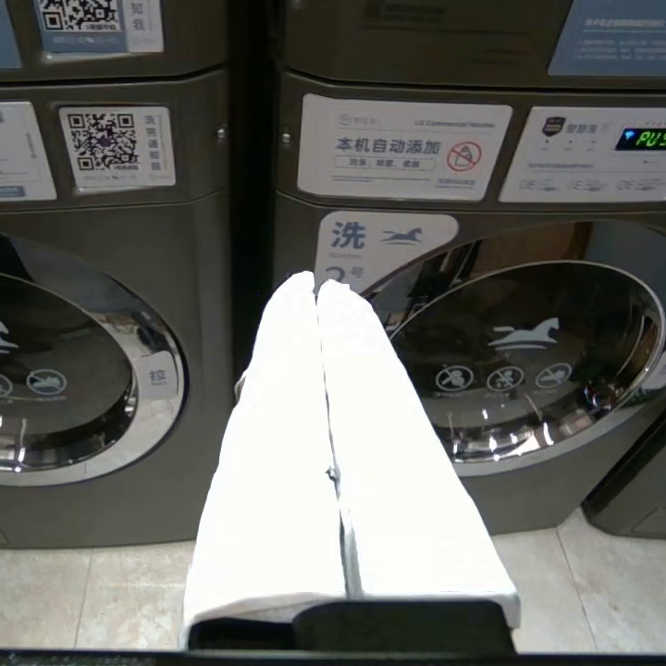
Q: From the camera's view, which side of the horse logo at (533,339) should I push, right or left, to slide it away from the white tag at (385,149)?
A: left
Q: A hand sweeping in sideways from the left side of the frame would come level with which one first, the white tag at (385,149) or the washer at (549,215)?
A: the white tag
